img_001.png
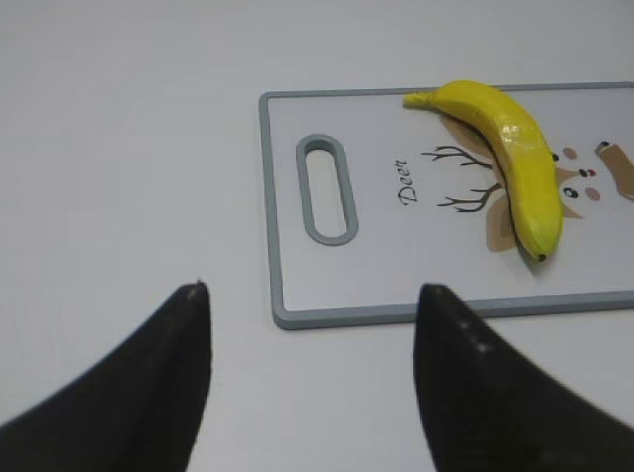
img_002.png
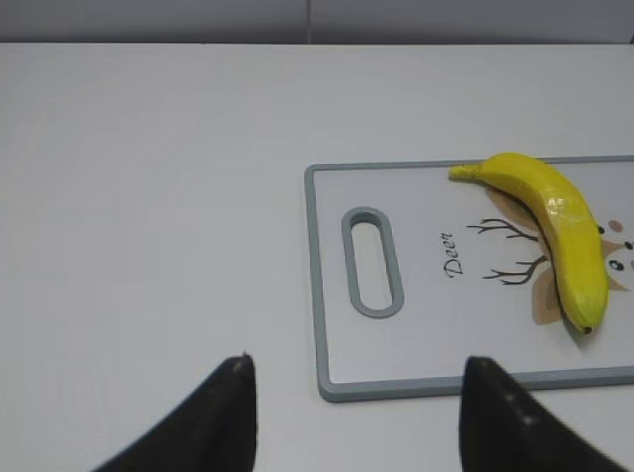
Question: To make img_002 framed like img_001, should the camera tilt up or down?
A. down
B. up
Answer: A

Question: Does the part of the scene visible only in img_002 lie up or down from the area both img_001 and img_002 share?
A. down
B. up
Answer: B

